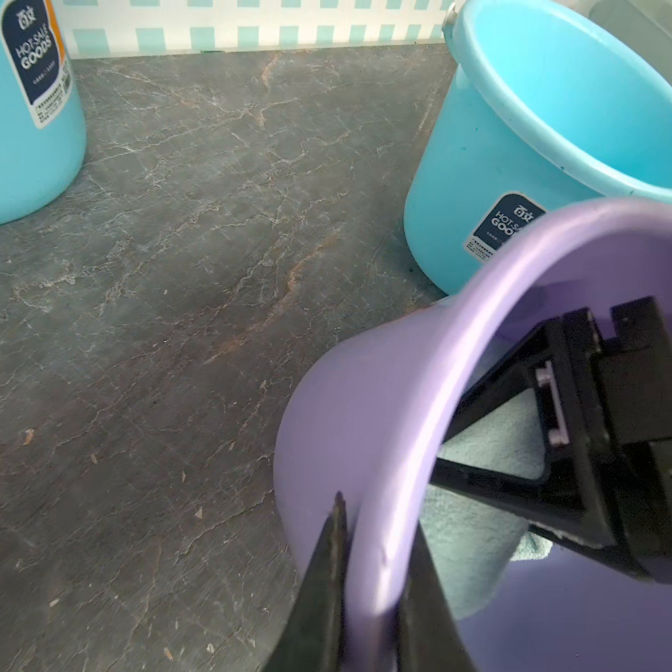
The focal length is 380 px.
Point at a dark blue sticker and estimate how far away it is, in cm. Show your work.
Position in the image: (514, 211)
Opposite edges: (467, 249), (530, 200)
Apparent size = √((530 - 467)² + (249 - 200)²) = 80 px
True size ≈ 6.1 cm
Distance from the camera = focal length · true size / apparent size = 380 · 6.1 / 80 = 29.0 cm
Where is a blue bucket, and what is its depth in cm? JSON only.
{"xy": [578, 83], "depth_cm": 34.1}
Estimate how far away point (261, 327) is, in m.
0.312
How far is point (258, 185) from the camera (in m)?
0.380
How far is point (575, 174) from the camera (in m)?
0.224
